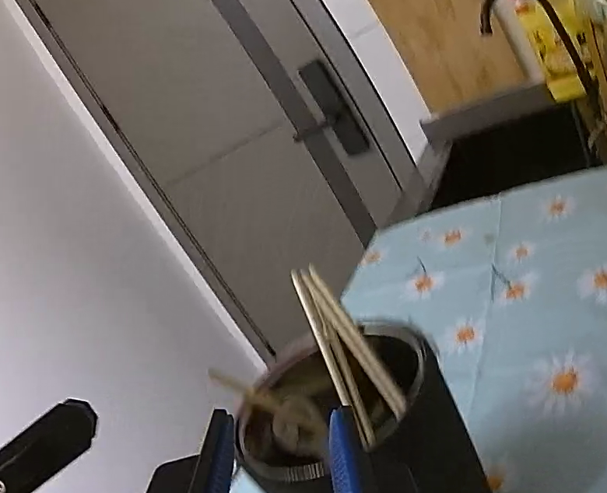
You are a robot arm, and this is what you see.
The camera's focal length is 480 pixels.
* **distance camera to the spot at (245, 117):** 138 cm
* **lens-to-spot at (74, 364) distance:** 134 cm
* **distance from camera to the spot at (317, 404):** 26 cm
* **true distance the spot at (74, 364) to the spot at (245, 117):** 92 cm
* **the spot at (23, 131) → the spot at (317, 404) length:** 156 cm
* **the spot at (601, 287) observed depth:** 40 cm
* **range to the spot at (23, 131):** 139 cm
